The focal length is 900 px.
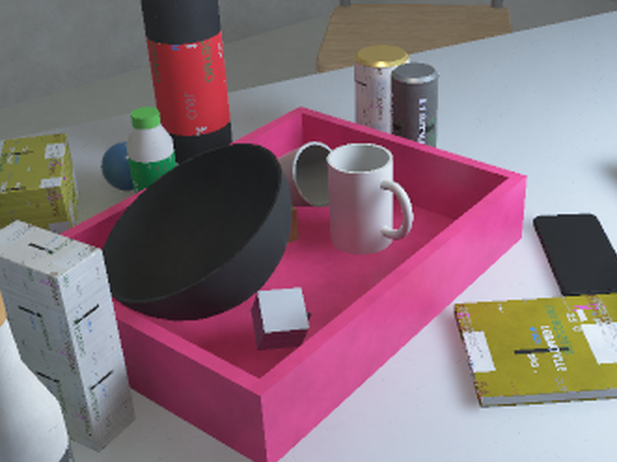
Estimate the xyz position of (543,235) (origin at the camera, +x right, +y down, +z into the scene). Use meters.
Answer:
(0.245, 0.005, 0.931)

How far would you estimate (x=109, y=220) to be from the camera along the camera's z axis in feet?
2.88

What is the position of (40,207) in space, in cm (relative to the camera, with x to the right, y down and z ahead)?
(-27.2, -2.4, 93.4)

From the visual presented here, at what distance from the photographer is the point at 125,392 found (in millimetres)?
724

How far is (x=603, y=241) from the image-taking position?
91.7 centimetres

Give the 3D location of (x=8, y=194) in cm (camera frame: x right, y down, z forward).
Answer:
(-29.9, -3.6, 92.0)

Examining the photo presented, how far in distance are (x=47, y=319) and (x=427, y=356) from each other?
323mm

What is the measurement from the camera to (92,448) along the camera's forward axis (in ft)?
2.35

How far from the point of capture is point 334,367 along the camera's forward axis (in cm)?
72.0

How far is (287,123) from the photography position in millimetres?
1044

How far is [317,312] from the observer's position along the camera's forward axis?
0.85m

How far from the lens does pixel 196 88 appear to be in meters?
1.07

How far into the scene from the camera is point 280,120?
104.2 centimetres
